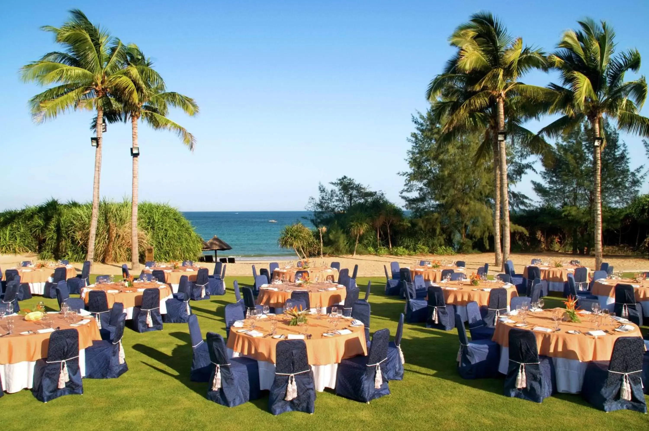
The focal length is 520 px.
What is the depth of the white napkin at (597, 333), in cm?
745.7
